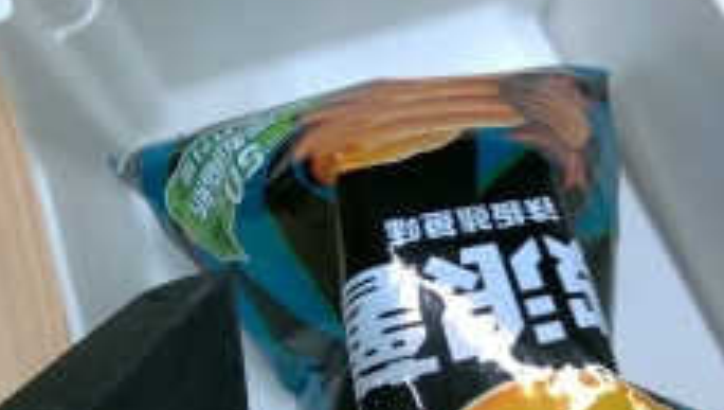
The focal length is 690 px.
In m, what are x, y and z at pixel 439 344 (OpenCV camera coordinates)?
(0.014, 0.024, 0.118)

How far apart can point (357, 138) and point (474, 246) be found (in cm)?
4.0

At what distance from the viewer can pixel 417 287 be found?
12.4 centimetres

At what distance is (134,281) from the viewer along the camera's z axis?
240mm

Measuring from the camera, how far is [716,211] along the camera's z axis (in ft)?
0.706

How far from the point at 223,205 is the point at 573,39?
0.166 metres

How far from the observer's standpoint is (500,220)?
0.132m

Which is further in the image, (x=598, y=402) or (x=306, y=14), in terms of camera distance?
(x=306, y=14)

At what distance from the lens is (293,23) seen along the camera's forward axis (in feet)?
0.866

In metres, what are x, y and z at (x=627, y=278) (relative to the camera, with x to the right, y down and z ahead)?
(0.096, 0.026, 0.238)

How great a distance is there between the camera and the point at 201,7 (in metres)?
0.245

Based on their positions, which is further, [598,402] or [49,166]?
[49,166]

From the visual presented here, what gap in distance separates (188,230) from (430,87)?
0.247 ft

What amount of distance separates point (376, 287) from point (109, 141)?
153mm

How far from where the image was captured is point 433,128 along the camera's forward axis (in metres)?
0.154

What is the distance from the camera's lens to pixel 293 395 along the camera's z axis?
222 millimetres

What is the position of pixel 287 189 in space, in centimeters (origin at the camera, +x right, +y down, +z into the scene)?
(-1.6, -0.3, 16.1)

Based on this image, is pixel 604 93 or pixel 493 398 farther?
pixel 604 93

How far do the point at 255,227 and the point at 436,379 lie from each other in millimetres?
73

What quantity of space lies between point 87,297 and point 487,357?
0.145 m

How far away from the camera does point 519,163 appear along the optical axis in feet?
0.470

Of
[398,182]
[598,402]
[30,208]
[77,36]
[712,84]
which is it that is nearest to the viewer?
[598,402]

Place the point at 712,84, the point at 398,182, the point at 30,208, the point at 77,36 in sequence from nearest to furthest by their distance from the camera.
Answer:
1. the point at 398,182
2. the point at 712,84
3. the point at 77,36
4. the point at 30,208
